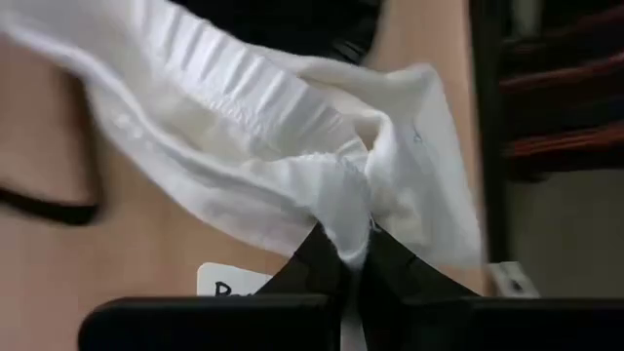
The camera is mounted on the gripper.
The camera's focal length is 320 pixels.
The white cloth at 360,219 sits 9.6 centimetres from the camera.
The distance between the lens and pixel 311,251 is 7.6 centimetres.
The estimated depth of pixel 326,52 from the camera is 18.1 centimetres.
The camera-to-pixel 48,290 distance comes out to 18.6 centimetres.
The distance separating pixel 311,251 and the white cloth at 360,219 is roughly 2.5 centimetres.
